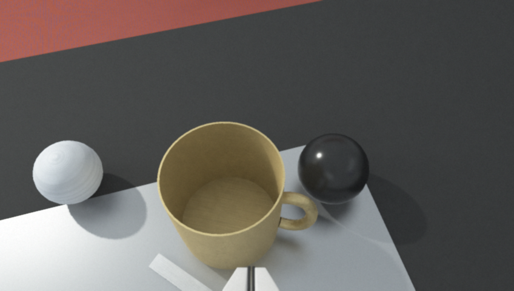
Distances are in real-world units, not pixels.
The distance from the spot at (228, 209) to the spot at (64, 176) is 152 mm.
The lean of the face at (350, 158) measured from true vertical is 68 degrees.
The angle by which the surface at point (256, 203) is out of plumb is 90 degrees.
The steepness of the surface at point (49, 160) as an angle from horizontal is 10 degrees.
